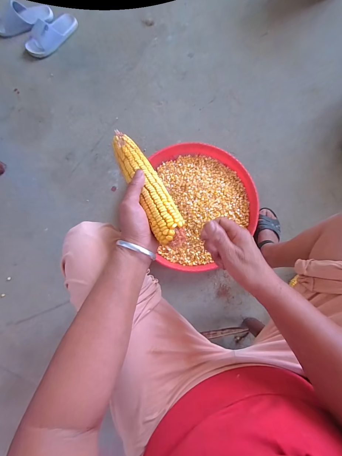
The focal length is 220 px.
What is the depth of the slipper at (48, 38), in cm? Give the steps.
Edge pixels: (28, 53), (68, 13)
Physical span across the line of sight ≈ 23.9 cm
Apparent span = √((68 - 28)² + (53 - 13)²) = 57 px
Distance = focal length × physical span / apparent span = 220 × 23.9 / 57 = 92.2 cm
